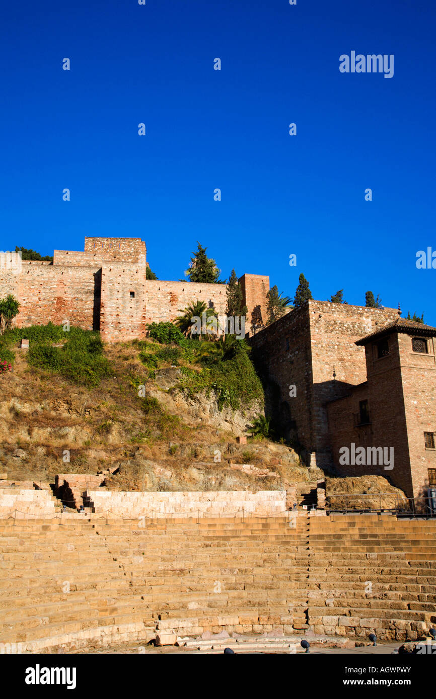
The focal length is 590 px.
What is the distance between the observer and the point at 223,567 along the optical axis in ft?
46.7

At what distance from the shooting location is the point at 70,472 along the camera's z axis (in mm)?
21047

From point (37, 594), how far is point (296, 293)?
104 ft

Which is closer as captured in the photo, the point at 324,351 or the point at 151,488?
the point at 151,488

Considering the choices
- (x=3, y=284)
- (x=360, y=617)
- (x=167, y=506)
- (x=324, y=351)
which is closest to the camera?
(x=360, y=617)

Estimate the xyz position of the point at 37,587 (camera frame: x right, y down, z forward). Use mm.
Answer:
(-3472, 4576, 11289)

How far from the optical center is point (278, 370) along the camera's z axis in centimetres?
2970

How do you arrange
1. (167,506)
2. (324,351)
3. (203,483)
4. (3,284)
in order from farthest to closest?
1. (3,284)
2. (324,351)
3. (203,483)
4. (167,506)

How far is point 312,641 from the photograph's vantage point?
38.5ft

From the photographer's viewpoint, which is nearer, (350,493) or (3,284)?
(350,493)

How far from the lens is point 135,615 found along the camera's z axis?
1201 cm

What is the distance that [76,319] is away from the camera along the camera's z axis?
32.3 meters

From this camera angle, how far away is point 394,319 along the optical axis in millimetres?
28797

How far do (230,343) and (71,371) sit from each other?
796 cm

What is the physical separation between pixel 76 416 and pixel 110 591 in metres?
12.6

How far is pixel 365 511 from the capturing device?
18703 mm

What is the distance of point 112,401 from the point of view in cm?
2558

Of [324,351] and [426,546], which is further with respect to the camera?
[324,351]

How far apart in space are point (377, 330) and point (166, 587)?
53.7 ft

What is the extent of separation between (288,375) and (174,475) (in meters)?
10.1

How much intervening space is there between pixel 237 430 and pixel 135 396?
16.0 feet

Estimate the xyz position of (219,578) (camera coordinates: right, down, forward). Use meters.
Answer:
(0.03, 5.38, 13.77)

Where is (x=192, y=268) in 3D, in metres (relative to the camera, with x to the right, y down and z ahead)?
(-1.72, -5.50, 39.69)
